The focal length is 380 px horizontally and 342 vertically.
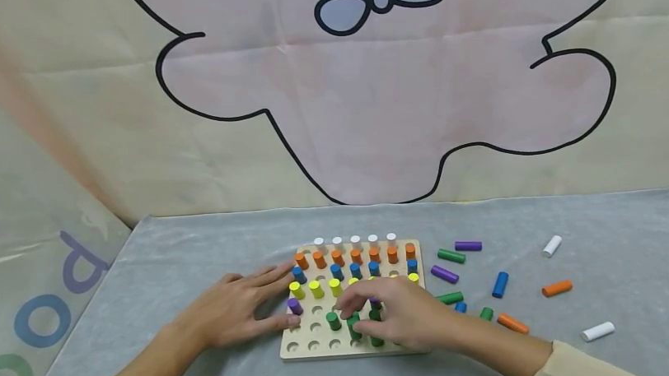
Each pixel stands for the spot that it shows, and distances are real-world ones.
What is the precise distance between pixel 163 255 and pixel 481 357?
53.2 centimetres

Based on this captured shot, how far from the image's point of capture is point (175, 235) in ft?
2.291

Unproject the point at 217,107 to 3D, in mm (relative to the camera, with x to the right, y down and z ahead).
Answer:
(-160, -123, 591)

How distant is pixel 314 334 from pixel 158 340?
0.171m

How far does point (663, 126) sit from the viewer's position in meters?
0.512

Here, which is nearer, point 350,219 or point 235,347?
point 235,347

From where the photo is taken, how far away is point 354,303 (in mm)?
417

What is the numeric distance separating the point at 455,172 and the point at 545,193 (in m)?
0.172

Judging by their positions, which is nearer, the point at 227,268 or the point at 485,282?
the point at 485,282

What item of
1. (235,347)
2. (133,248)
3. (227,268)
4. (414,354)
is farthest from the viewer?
(133,248)

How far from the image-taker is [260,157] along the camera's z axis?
0.642 m

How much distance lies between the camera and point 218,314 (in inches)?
18.77

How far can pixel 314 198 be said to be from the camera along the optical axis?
67.6cm

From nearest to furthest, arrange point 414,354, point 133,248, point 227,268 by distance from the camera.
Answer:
1. point 414,354
2. point 227,268
3. point 133,248

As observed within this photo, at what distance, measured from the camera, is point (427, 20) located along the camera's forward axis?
0.467 m

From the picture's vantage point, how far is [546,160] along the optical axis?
58.1cm

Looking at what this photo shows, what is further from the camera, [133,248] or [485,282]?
[133,248]

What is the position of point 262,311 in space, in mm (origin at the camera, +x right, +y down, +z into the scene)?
(-97, 189, 539)

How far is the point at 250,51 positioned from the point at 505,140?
1.253 ft

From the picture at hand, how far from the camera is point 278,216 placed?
69.0 centimetres

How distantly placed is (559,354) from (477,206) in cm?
36.0

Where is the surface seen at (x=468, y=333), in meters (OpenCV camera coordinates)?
(0.125, 0.151, 0.333)

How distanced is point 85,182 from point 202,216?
0.596ft
